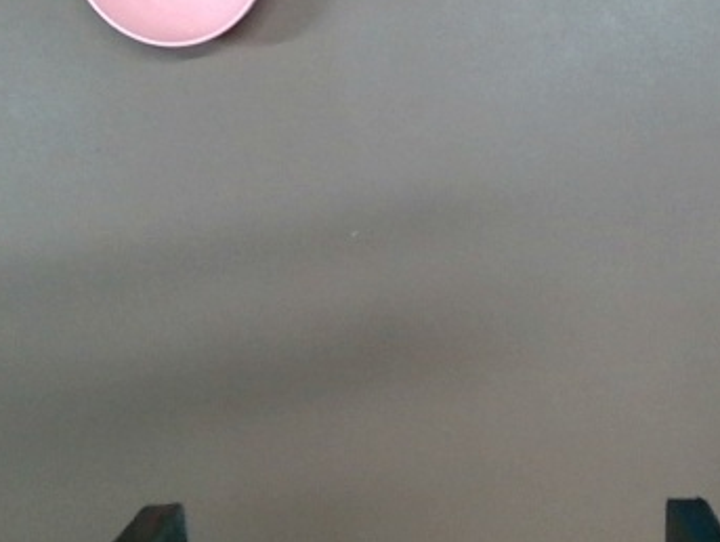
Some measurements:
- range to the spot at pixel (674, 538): 0.138 m
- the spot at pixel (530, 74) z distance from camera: 0.583 m
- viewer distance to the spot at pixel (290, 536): 0.686 m
